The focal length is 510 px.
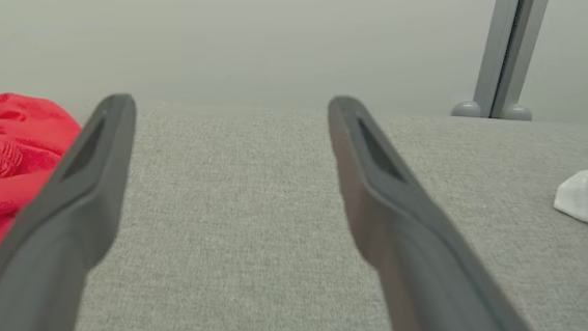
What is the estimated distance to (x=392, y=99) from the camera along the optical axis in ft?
2.488

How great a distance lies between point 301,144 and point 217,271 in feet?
0.476

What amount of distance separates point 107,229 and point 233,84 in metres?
0.684

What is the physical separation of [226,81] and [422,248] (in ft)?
2.283

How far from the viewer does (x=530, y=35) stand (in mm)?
704

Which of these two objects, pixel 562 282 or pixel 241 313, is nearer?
pixel 241 313

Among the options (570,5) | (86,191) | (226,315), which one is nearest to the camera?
(86,191)

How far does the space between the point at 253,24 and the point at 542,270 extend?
51.1cm

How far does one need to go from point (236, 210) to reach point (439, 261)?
255mm

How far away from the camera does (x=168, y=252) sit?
28.9 centimetres

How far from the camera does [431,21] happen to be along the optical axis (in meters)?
0.690

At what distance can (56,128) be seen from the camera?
1.209ft

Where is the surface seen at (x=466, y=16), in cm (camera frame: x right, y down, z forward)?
(23.3, -20.1, 68.6)

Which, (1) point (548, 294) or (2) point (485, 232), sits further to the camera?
(2) point (485, 232)

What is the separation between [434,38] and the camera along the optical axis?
70.5cm

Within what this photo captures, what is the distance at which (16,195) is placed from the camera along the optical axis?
0.871 ft

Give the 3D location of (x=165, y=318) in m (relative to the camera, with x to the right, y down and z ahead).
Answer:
(-0.063, 0.073, 0.256)

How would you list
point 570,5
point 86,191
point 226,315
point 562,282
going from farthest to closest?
point 570,5
point 562,282
point 226,315
point 86,191

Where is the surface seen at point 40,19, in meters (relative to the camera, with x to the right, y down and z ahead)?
(-0.375, -0.213, 0.698)

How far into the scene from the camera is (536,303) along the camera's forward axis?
0.909 ft

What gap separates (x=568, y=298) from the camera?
0.281 meters

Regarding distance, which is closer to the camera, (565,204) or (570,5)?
(565,204)

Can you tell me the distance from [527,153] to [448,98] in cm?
36.5
